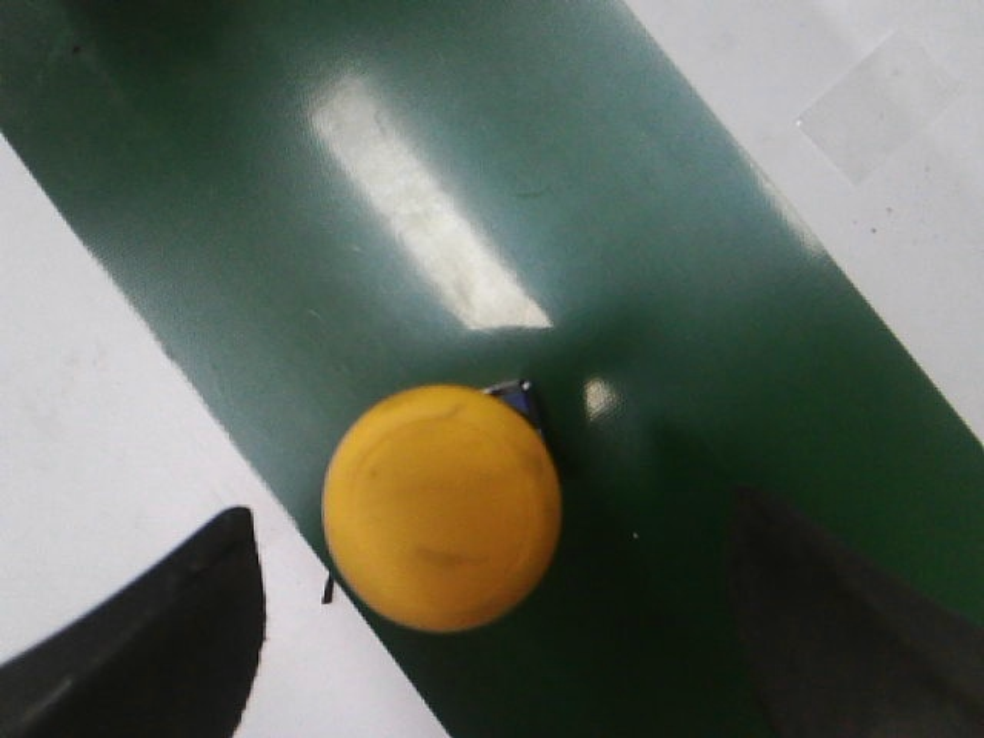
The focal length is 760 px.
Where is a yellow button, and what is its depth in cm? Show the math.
Position in the image: (442, 500)
Edge pixels: (442, 386), (442, 631)
Size in the image = 631 − 386 = 245 px
Real size ≈ 3.9 cm
Distance from the camera = focal length × real size ÷ size in the image = 760 × 3.9 ÷ 245 = 12.1 cm
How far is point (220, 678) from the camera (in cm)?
9.7
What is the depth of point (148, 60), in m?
0.203
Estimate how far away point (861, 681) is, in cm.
7.8
